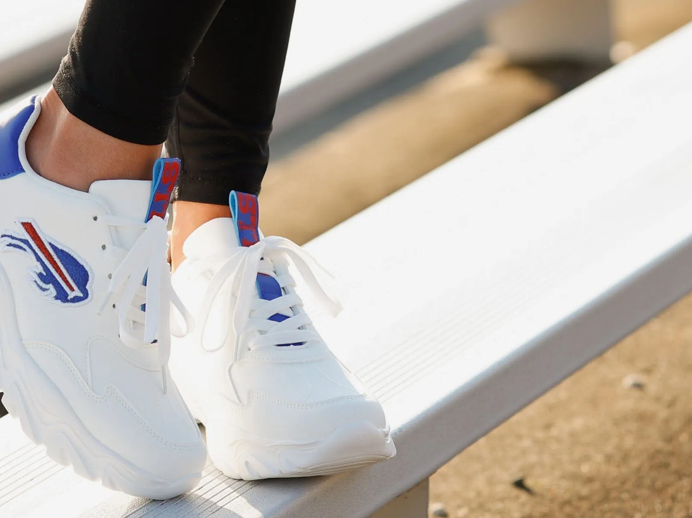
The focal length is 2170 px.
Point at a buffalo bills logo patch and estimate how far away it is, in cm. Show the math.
Position in the image: (51, 264)
Endpoints: (5, 231), (86, 299)
Size in pixels = √((86 − 5)² + (299 − 231)²) = 106 px
Physical size ≈ 6.3 cm
Distance = focal length × physical size ÷ size in pixels = 2170 × 6.3 ÷ 106 = 129.0 cm
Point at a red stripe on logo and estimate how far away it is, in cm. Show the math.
Position in the image: (48, 257)
Endpoints: (23, 221), (75, 293)
Size in pixels = √((75 − 23)² + (293 − 221)²) = 89 px
Physical size ≈ 5.3 cm
Distance = focal length × physical size ÷ size in pixels = 2170 × 5.3 ÷ 89 = 129.2 cm
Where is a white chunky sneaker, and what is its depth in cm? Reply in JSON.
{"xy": [57, 296], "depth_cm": 129.9}
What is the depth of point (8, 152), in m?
1.319
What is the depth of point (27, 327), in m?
1.301
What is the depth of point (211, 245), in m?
1.383
